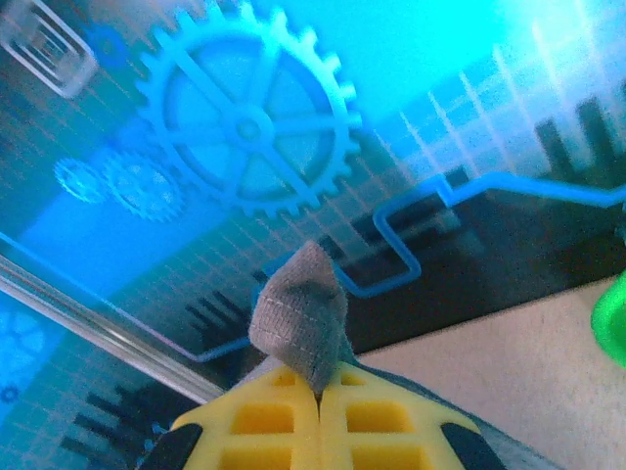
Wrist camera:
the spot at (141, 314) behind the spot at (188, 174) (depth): 10.3 inches
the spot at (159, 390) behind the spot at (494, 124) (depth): 18.4 inches
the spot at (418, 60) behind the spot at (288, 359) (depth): 13.0 inches
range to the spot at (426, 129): 18.0 inches
